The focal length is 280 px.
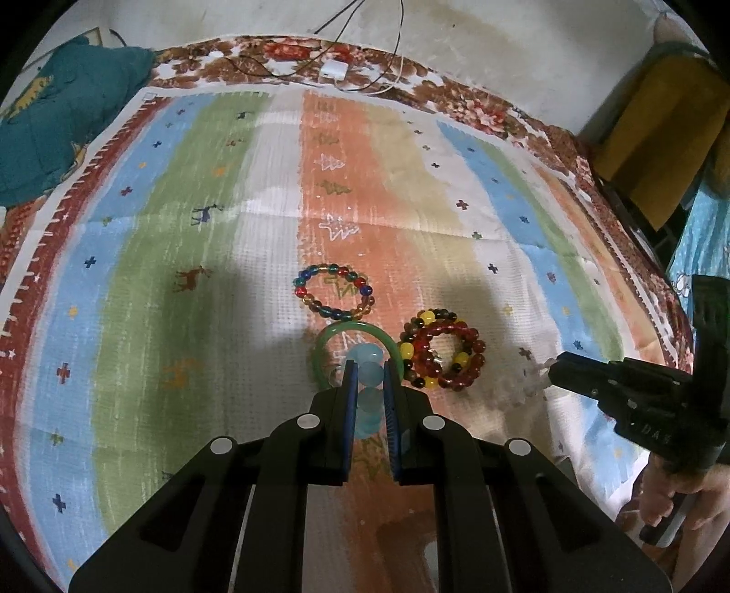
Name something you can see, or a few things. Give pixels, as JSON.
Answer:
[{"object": "whitish charm strand", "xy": [524, 382]}]

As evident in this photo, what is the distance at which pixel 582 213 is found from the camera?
65.7 centimetres

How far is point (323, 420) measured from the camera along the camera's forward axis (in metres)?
0.080

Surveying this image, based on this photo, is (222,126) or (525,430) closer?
(525,430)

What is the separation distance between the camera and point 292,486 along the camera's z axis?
0.172ft

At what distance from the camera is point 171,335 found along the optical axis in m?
0.176

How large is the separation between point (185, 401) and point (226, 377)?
0.121 feet

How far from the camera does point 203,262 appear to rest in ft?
0.711

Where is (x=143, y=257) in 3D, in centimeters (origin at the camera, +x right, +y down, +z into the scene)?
(-21.3, -4.1, 19.8)

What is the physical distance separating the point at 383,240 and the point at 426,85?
70.4 cm

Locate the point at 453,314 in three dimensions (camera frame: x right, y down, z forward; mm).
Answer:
(81, 13, 266)

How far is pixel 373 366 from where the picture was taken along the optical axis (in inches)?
4.96

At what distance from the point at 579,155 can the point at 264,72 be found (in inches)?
47.27

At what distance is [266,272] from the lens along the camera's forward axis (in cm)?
23.3

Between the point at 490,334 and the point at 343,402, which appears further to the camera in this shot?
the point at 490,334

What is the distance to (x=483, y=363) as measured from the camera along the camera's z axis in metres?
0.247

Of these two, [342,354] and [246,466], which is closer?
[246,466]

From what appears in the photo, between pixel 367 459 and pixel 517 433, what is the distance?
150 mm
